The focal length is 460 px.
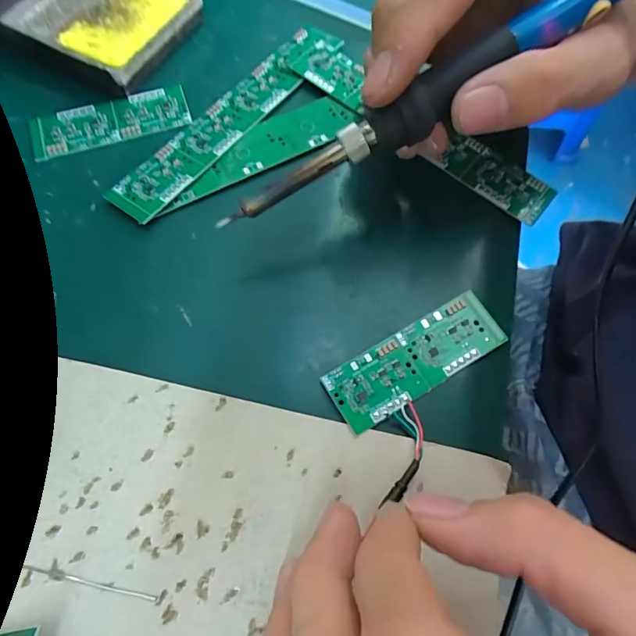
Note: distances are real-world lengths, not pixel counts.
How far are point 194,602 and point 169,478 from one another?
0.040 m

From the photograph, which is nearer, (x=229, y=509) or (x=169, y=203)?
(x=229, y=509)

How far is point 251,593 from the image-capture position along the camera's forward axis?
148 millimetres

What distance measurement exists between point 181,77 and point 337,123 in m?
0.084

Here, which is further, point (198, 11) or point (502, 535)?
point (198, 11)

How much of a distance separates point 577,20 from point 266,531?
0.669 feet

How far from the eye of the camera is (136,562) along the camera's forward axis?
150 mm

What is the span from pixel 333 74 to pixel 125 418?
18.6 cm

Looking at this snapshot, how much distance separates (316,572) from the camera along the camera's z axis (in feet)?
0.359

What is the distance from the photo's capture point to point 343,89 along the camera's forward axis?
0.225m

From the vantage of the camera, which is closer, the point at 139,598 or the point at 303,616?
the point at 303,616

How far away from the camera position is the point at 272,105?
0.222 m

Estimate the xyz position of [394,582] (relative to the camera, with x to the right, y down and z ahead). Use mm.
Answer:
(15, 52, 89)

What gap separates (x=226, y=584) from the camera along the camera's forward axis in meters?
0.149

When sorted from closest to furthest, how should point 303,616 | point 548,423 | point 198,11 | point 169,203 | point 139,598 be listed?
point 303,616 → point 139,598 → point 169,203 → point 198,11 → point 548,423

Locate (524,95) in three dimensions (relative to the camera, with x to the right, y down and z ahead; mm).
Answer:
(68, -73, 150)

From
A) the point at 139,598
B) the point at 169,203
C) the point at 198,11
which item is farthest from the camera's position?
the point at 198,11

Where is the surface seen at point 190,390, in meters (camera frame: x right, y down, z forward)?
(-0.047, 0.027, 0.169)

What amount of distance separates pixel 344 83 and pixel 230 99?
56 millimetres

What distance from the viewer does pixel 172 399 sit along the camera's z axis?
0.168 metres

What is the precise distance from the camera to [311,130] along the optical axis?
8.57 inches

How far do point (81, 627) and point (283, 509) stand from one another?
70 millimetres

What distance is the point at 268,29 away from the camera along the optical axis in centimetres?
24.6
